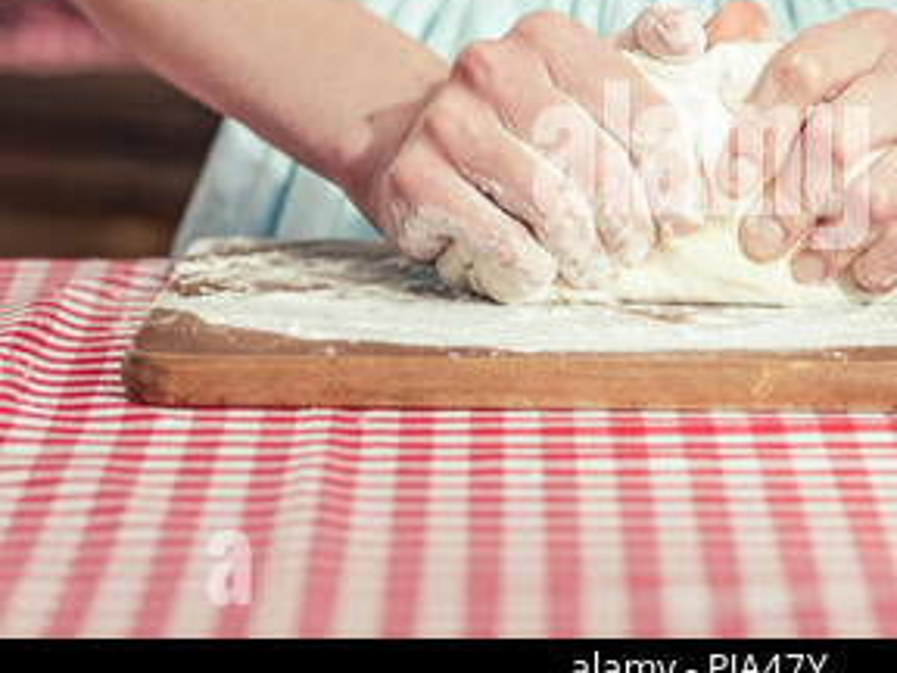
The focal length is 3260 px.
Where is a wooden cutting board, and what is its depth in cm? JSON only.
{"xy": [696, 353], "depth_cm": 113.6}
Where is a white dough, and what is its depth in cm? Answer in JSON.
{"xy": [714, 241], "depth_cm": 122.9}
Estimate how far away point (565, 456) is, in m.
1.072
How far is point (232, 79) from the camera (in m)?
1.342
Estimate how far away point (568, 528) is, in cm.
100.7
